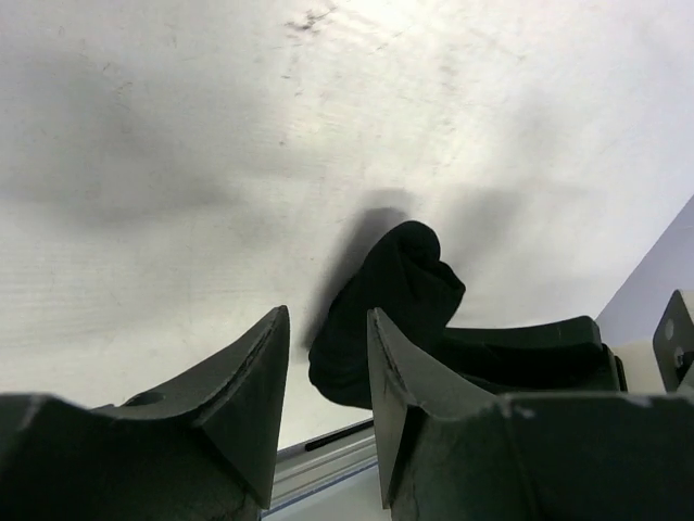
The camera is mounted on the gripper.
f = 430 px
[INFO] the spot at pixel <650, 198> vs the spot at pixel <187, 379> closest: the spot at pixel <187, 379>
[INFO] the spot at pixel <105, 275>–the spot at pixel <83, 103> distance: 0.07 m
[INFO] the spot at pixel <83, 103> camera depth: 0.13 m
